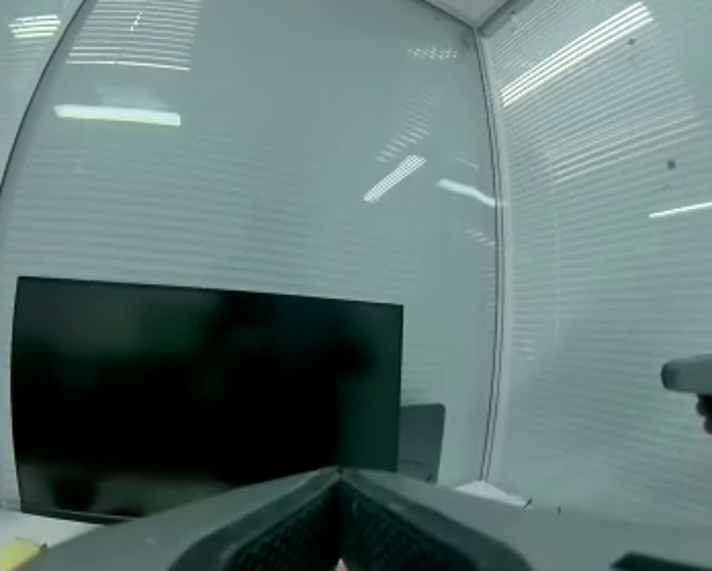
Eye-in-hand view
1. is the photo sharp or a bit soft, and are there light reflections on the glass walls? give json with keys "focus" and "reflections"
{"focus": "a bit soft", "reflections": true}
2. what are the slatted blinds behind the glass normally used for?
blocking light and giving privacy
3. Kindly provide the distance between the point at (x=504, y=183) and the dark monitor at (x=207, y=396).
About 100.6 centimeters
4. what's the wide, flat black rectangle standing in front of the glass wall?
it's a monitor with its screen dark.
